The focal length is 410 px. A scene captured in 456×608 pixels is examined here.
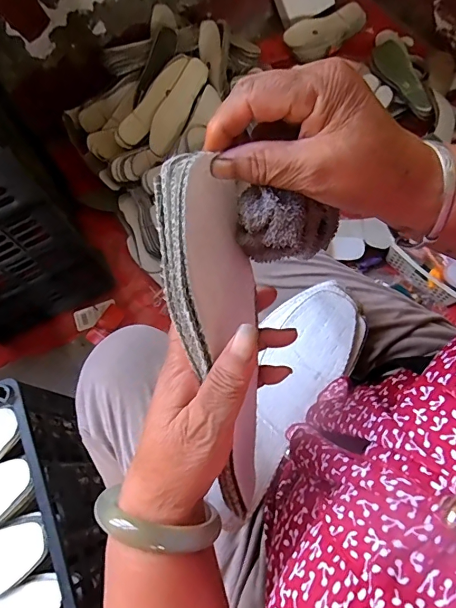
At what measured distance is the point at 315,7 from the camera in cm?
124.3

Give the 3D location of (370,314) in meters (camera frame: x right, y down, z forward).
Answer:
(0.145, 0.010, 0.420)

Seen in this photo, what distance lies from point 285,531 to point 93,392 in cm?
22.9

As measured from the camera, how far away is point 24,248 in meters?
0.68

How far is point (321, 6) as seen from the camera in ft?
4.06

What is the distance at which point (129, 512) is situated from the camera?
0.23 meters

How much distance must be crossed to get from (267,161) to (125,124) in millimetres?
849

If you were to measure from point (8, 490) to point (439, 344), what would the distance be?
0.58 meters

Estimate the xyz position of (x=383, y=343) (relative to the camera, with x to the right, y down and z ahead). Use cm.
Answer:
(15.2, 3.9, 40.1)

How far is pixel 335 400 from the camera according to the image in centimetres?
32.7

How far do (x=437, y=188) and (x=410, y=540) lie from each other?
0.576 feet

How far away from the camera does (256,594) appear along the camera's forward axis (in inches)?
12.92

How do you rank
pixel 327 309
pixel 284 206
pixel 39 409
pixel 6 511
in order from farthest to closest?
pixel 39 409
pixel 6 511
pixel 327 309
pixel 284 206

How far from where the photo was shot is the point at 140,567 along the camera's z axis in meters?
0.22

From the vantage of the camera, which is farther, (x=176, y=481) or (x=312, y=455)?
(x=312, y=455)

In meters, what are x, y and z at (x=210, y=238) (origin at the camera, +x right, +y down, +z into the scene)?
(-0.010, -0.037, 0.233)

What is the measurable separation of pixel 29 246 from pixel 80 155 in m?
0.39

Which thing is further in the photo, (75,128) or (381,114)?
(75,128)

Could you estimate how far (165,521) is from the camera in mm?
223

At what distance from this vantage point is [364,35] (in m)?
1.14

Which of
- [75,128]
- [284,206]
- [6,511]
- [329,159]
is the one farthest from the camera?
[75,128]

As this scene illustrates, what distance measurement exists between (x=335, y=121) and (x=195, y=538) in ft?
0.76

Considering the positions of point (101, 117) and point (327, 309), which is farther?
point (101, 117)
